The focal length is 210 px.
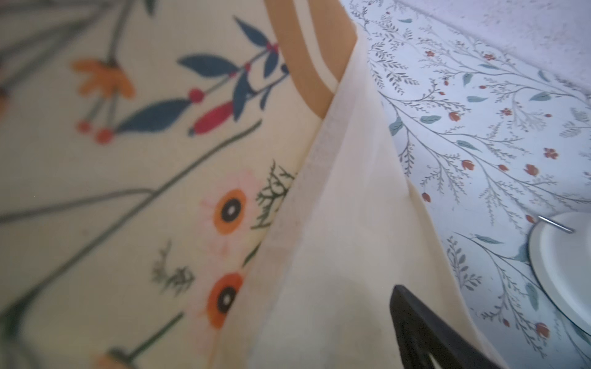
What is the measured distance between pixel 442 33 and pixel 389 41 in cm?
9.7

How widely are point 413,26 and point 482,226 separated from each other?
350 mm

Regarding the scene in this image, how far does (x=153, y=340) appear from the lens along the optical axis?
0.225 feet

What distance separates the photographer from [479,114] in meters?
0.30

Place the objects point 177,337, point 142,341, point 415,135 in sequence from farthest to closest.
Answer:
point 415,135 > point 177,337 > point 142,341

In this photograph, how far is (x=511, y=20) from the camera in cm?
34.6

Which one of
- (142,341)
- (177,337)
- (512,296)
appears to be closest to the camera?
(142,341)

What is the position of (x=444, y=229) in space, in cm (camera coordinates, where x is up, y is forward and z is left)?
(-5.2, 23.5, -17.3)

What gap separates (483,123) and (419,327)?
13.10 inches

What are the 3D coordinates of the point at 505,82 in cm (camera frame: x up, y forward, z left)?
(14.1, 31.8, -32.9)

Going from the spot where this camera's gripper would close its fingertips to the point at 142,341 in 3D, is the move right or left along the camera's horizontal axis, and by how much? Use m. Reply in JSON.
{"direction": "left", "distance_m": 0.048}

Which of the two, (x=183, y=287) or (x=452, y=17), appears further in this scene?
(x=452, y=17)

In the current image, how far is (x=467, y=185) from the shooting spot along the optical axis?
255 mm

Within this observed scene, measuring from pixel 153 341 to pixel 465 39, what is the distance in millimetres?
535

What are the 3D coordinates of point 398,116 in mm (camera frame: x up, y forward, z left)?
(88, 302, -154)

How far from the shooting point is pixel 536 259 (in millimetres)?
214

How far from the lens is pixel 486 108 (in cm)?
30.0

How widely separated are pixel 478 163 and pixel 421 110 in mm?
99

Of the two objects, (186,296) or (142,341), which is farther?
(186,296)

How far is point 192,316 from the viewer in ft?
0.30

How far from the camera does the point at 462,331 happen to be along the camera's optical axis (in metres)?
0.19

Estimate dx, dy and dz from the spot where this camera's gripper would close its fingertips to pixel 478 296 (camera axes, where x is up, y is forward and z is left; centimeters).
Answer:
(-5.8, 11.2, -18.6)

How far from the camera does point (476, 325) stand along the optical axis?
0.651 ft

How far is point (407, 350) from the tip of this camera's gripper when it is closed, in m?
0.05

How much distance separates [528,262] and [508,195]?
0.07 m

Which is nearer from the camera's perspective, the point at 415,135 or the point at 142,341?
the point at 142,341

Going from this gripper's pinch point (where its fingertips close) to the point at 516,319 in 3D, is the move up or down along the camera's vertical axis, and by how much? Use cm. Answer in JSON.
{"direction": "down", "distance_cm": 7.4}
